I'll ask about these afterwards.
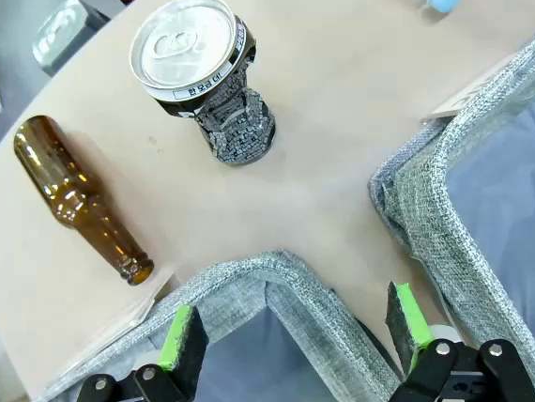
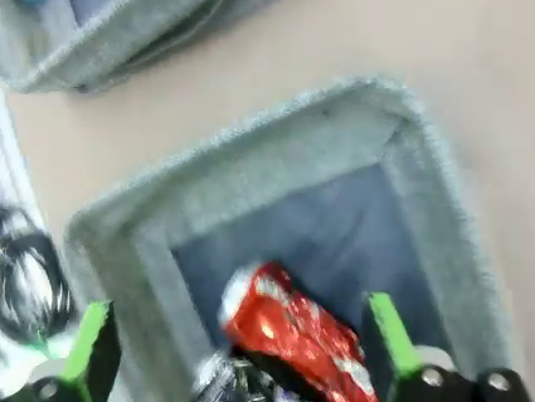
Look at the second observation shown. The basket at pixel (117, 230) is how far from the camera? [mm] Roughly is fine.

302 mm

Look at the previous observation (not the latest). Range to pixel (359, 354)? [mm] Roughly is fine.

163 mm

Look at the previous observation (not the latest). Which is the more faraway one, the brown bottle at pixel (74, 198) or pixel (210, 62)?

the brown bottle at pixel (74, 198)

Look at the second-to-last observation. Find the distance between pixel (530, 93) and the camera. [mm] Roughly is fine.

175 mm

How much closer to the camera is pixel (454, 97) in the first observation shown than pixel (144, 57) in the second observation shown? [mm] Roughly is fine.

58 mm

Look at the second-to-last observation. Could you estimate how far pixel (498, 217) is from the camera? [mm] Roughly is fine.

214 mm

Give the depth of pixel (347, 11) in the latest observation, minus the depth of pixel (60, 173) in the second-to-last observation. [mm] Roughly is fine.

39 mm

